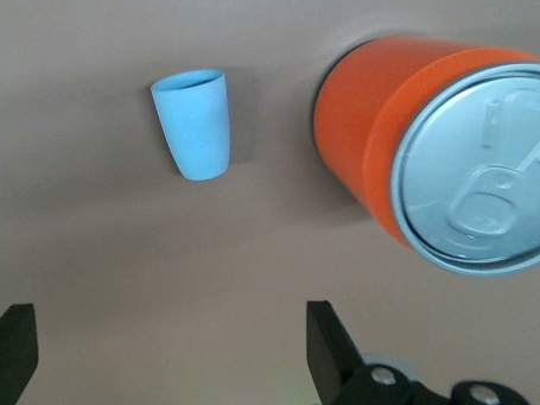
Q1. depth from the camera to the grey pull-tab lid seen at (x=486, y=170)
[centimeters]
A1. 33.4 cm

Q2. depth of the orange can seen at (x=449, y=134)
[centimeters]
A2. 32.7 cm

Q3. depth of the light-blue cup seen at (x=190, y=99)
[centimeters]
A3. 45.0 cm

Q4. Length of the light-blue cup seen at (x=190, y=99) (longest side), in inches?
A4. 4.7 in

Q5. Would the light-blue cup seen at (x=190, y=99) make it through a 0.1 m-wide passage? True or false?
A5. True

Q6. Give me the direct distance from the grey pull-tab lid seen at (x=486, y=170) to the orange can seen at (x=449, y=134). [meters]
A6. 0.041 m

